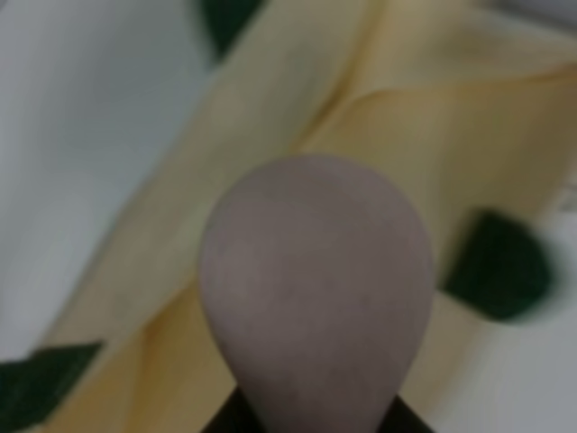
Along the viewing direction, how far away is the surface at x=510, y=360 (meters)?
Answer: 0.306 m
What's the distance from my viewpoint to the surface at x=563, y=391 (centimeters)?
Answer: 29.4 cm
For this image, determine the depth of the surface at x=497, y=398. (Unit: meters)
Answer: 0.305 m
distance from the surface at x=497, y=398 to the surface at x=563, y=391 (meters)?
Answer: 0.033 m
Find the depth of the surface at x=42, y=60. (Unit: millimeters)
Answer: 423 mm
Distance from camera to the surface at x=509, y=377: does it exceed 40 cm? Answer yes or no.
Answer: No
